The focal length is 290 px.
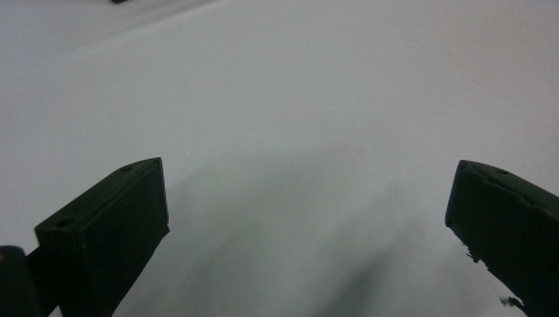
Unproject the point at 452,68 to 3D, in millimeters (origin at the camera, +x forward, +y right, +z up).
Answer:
(190, 116, 61)

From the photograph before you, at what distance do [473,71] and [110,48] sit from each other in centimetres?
24.1

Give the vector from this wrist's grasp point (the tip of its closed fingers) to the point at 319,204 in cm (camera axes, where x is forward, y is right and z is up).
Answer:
(1.9, 0.9, -1.3)

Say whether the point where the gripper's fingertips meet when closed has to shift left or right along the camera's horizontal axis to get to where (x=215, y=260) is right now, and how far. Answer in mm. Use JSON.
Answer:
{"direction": "left", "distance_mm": 36}

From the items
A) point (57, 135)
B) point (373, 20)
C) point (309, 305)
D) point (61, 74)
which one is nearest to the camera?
point (309, 305)

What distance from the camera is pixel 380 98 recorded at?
0.171 metres

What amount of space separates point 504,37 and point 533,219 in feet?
0.695

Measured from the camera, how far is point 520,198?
0.067 m

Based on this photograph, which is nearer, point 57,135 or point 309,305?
point 309,305

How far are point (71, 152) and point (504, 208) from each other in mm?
175

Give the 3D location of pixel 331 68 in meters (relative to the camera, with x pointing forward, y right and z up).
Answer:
(0.184, 0.033, 0.058)

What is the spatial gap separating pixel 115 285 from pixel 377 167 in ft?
0.395

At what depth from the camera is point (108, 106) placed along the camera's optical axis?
0.159 metres

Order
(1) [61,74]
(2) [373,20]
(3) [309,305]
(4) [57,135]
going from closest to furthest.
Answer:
(3) [309,305], (4) [57,135], (1) [61,74], (2) [373,20]

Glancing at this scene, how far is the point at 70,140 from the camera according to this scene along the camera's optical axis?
5.73 inches

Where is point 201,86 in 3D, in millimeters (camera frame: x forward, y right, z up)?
(170, -47, 43)

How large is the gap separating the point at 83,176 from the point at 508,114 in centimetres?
23.4

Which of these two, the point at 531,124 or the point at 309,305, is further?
the point at 531,124

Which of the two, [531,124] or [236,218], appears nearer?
[236,218]

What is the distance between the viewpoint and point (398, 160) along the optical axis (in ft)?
0.483

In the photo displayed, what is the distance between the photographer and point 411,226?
0.128m

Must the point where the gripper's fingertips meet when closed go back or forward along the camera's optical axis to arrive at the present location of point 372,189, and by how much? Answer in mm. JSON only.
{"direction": "forward", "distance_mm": 24}

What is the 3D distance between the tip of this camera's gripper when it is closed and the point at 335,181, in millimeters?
31

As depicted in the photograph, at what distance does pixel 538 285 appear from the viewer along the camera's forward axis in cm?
6.3

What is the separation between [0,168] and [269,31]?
17.2 centimetres

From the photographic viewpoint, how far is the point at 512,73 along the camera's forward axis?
0.189 meters

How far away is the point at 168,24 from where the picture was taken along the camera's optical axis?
0.664 ft
